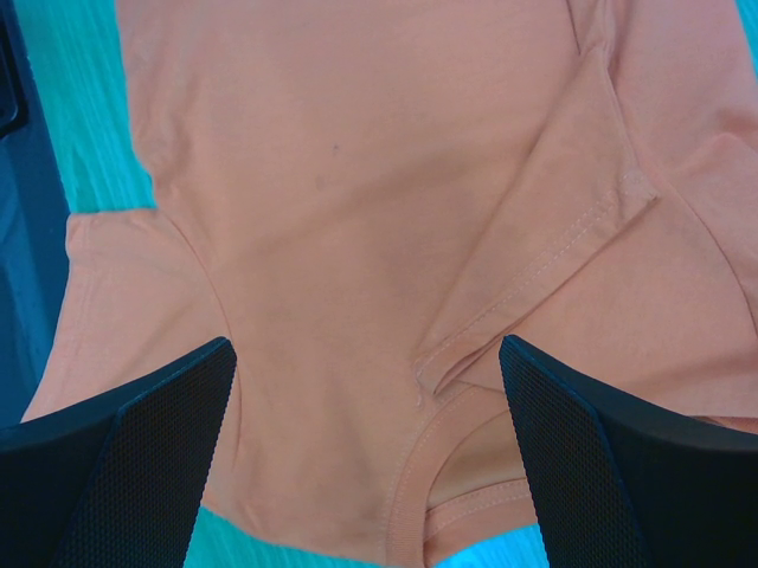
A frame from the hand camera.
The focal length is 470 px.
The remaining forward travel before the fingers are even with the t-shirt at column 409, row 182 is 13.2 centimeters.
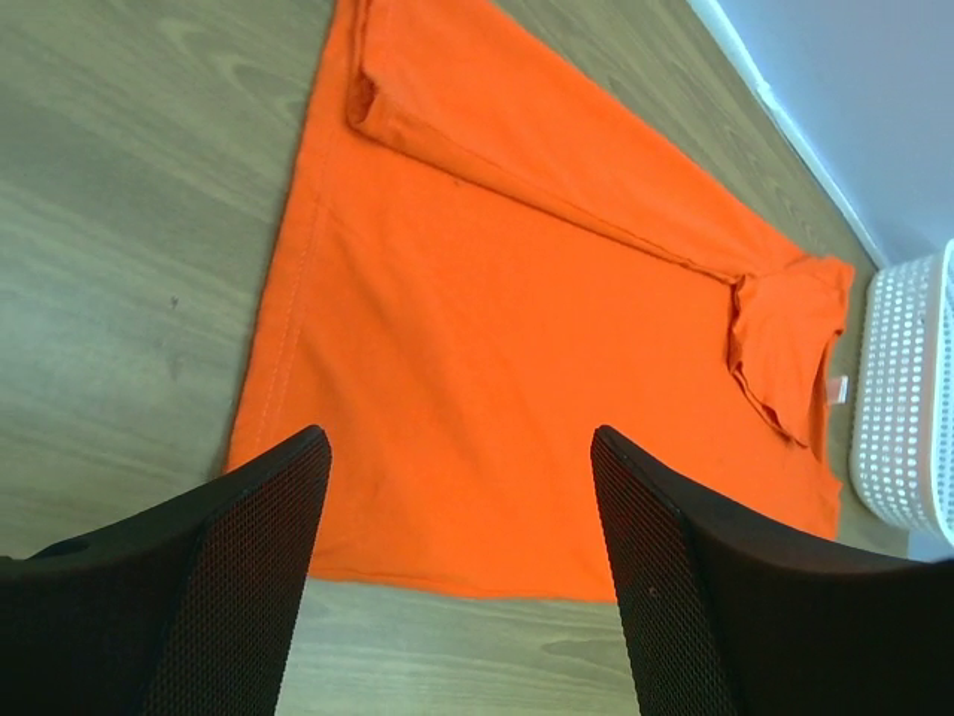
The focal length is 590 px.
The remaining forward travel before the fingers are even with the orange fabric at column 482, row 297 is 15.8 centimeters.
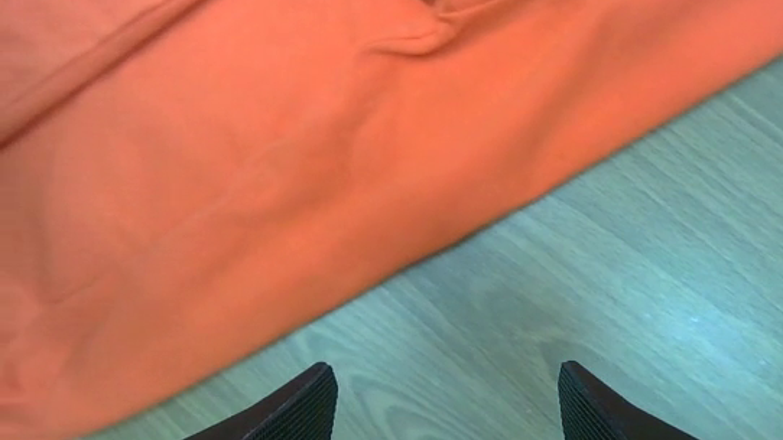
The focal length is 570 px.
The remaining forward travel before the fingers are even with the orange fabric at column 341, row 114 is 14.9 centimeters.
